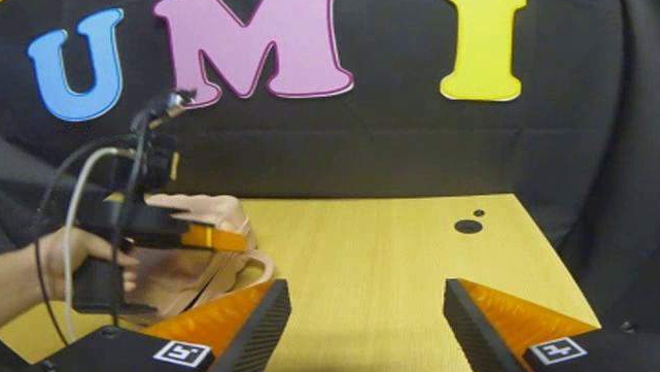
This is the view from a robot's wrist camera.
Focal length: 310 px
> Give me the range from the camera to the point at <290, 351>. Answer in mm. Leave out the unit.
345
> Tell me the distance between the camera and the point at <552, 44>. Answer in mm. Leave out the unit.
427
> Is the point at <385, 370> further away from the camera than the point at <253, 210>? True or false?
False.
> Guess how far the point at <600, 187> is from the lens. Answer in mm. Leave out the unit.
558
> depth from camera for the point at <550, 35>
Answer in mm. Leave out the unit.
416
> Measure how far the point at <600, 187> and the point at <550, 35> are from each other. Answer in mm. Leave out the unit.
456
